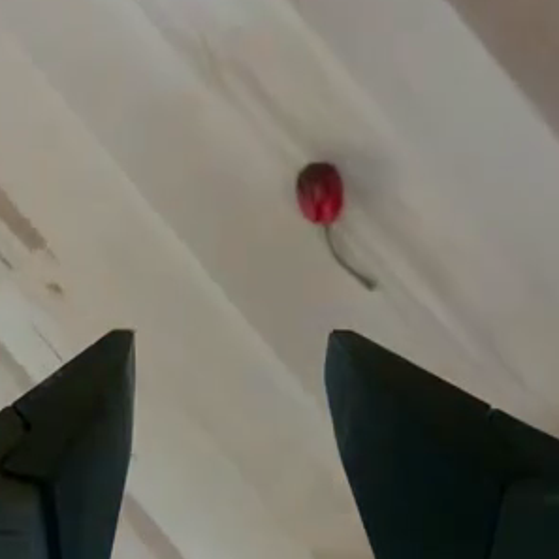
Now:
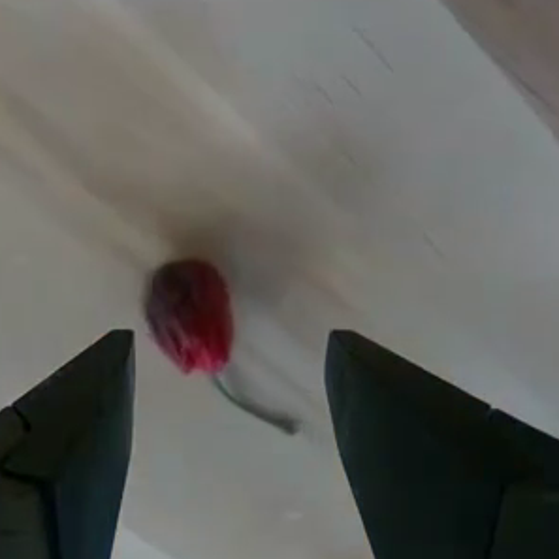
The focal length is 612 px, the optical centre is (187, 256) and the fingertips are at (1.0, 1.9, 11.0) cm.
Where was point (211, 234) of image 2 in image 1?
[336, 152]
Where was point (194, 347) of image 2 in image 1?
[322, 201]
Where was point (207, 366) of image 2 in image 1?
[326, 217]
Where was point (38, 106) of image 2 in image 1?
[256, 73]
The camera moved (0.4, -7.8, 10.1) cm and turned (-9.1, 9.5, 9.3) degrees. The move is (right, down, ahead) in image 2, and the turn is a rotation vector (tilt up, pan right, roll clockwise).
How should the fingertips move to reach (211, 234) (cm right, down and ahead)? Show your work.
Same point in image 1: (336, 152)
Lens distortion: small
Without the rotation = (336, 152) rotated by (9.1, -9.5, -9.3) degrees = (209, 37)
Parallax in y = 37 - 234 = -197 px
Pixels from centre = 37 - 256 = -219 px
Depth = (focal length * move down - pixels from centre * move ahead) / parallax = (612 * (-7.8) - (-219) * 10.1) / (-197) = (-4773.6 - (-2211.9)) / (-197) = -2561.7 / (-197) = 13.0 cm
Right of the camera = (x - centre x) * depth / focal length = (211 - 187) * 13.0 / 612 = 0.5 cm
Down from the camera = (y - centre y) * depth / focal length = (234 - 256) * 13.0 / 612 = -0.5 cm
Offset = (right, down, depth) - fingertips = (0.5, -0.5, 13.0) - (1.0, 1.9, 11.0) = (-0.5, -2.4, 2.0) cm
Between the fingers? no
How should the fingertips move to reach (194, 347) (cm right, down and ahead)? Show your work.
Same point in image 1: (322, 201)
Lens distortion: small
Without the rotation = (322, 201) rotated by (9.1, -9.5, -9.3) degrees = (202, 90)
Parallax in y = 90 - 347 = -257 px
Pixels from centre = 90 - 256 = -166 px
Depth = (focal length * move down - pixels from centre * move ahead) / parallax = (612 * (-7.8) - (-166) * 10.1) / (-257) = (-4773.6 - (-1676.6)) / (-257) = -3097 / (-257) = 12.1 cm
Right of the camera = (x - centre x) * depth / focal length = (194 - 187) * 12.1 / 612 = 0.1 cm
Down from the camera = (y - centre y) * depth / focal length = (347 - 256) * 12.1 / 612 = 1.8 cm
Offset = (right, down, depth) - fingertips = (0.1, 1.8, 12.1) - (1.0, 1.9, 11.0) = (-0.9, -0.1, 1.1) cm
Between the fingers? maybe
